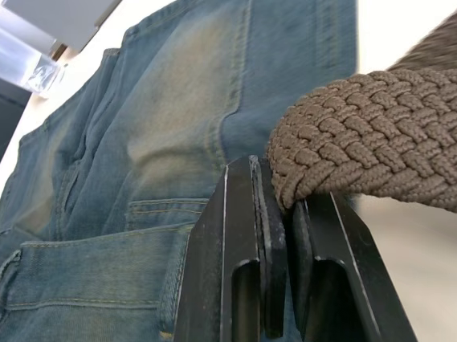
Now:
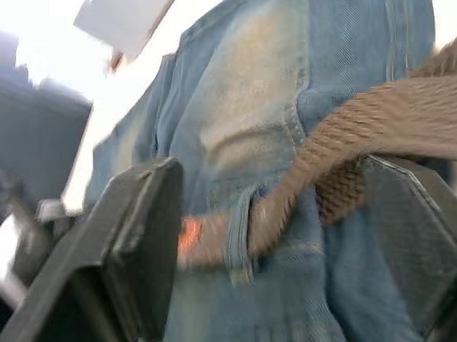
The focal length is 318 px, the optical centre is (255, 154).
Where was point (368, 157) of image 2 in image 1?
moved
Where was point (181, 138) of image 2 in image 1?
[108, 146]
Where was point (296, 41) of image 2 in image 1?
[233, 60]
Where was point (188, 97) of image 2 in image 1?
[122, 101]
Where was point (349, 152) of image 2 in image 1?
moved
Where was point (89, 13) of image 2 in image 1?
out of view
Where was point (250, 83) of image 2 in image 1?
[183, 97]
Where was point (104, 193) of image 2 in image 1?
on the gripper
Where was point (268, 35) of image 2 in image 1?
[208, 49]
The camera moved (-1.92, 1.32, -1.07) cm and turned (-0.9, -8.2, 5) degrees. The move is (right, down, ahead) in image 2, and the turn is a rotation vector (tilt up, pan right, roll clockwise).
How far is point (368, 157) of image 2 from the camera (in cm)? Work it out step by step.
Same point in image 1: it moved, so can't triangulate
Depth by eye ≈ 9.2 cm
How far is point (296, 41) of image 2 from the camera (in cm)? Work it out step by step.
Same point in image 1: (233, 60)
Lens distortion: small
Corrected for the turn = (233, 60) rotated by (0.9, 8.2, -5) degrees = (270, 55)
Disparity in x = 270 − 296 = -26 px
Pixels from centre = 270 − 255 = 15 px
Depth = (focal length × move right − pixels from centre × move ahead) / disparity = (318 × (-1.92) − 15 × (-1.07)) / (-26) = (-610.56 − (-16.05)) / (-26) = -594.51 / (-26) = 22.9 cm
